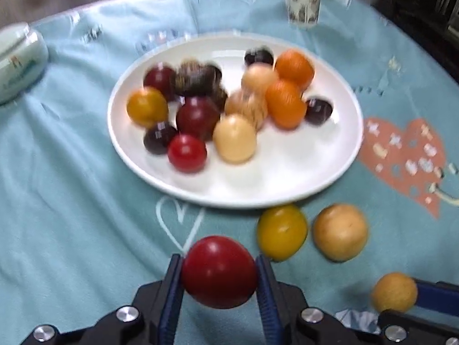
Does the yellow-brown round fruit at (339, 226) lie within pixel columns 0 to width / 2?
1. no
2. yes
1. no
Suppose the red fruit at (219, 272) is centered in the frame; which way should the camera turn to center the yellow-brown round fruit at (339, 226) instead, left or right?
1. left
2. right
2. right
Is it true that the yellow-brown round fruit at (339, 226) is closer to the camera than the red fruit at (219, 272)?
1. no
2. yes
1. no
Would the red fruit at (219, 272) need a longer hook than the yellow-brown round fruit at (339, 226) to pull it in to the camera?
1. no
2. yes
1. no
